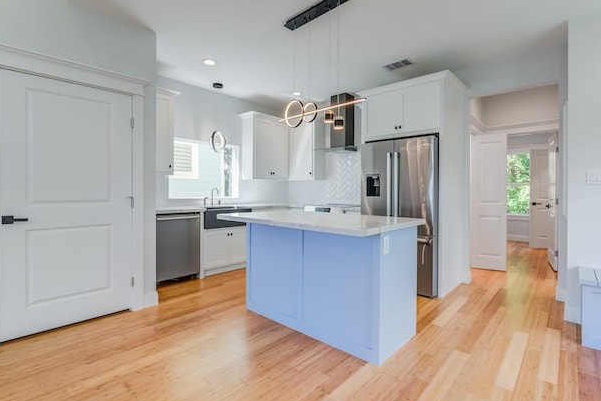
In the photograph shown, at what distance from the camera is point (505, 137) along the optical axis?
4.74 meters

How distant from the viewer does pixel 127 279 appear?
2.95 m

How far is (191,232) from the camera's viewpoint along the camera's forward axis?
403 cm

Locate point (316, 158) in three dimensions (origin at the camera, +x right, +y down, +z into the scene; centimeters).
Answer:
(27, -72, 534)

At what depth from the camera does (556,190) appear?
4.17 metres

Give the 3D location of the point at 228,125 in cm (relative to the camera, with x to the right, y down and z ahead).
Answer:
(-119, -124, 513)

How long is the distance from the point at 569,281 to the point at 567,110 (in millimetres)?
1541

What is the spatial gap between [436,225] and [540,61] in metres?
2.12

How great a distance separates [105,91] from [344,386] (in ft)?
9.91

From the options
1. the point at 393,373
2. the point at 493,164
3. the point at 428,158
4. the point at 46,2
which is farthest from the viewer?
the point at 493,164

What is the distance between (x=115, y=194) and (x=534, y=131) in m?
5.98

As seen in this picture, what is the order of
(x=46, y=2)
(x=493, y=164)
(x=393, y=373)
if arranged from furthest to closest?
(x=493, y=164), (x=46, y=2), (x=393, y=373)

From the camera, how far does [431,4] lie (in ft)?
8.35

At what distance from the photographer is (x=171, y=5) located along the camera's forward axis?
259 centimetres

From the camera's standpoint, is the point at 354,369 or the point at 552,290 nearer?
the point at 354,369

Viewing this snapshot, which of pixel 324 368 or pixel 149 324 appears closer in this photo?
pixel 324 368

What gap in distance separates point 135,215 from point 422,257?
10.0 ft

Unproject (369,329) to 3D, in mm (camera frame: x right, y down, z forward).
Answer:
(471, 882, 2153)

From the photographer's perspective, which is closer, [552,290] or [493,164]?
[552,290]

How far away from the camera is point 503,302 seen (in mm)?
3316

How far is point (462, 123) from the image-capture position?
13.0 feet

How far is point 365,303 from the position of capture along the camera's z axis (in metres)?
2.17

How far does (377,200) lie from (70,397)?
10.6 ft
